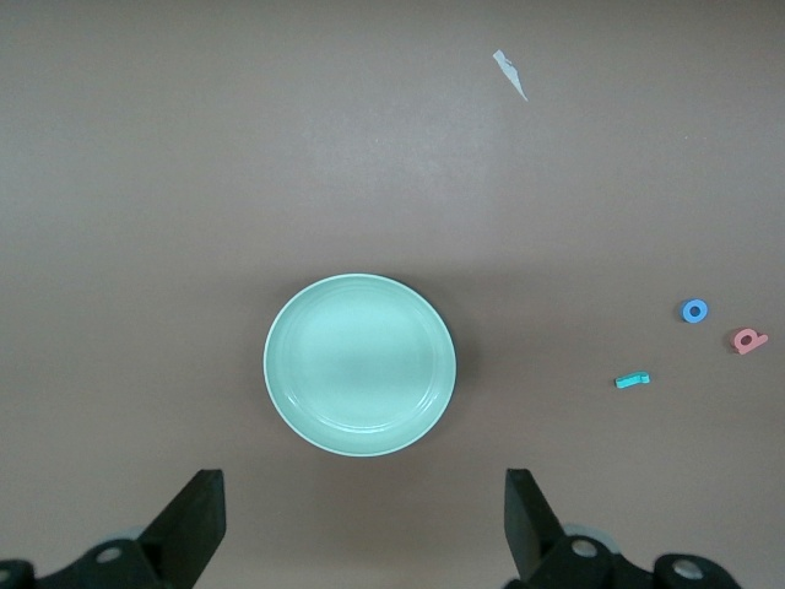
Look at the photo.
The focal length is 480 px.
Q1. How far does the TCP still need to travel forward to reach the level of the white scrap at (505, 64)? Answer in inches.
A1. About 12.3 in.

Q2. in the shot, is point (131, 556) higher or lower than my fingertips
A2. Lower.

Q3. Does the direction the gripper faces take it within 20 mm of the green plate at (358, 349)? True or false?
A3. False.

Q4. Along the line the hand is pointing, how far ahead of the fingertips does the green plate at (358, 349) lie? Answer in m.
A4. About 0.344 m.

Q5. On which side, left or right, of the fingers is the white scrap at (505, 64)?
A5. Right.

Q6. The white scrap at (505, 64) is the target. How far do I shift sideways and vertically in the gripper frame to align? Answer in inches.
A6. 4.5 in to the right and 10.3 in up.

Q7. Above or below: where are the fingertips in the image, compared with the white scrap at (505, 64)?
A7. Below.

